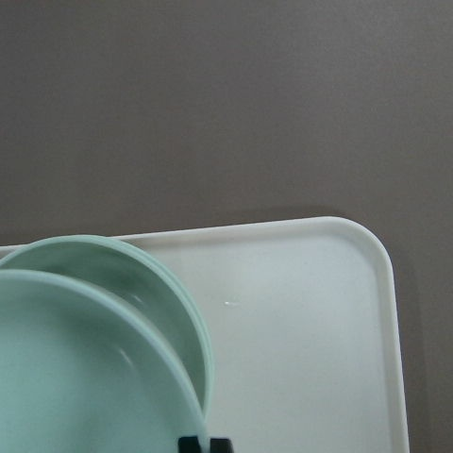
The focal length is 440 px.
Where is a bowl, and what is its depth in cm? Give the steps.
Position in the image: (110, 263)
Endpoints: (40, 240), (213, 358)
Size in pixels = √((213 − 40)² + (358 − 240)²) = 209 px
Real size ≈ 13.2 cm
Depth = focal length × real size / size in pixels = 440 × 13.2 / 209 = 27.8 cm
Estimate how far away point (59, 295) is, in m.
0.204
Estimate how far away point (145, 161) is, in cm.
28.1
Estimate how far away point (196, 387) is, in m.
0.265
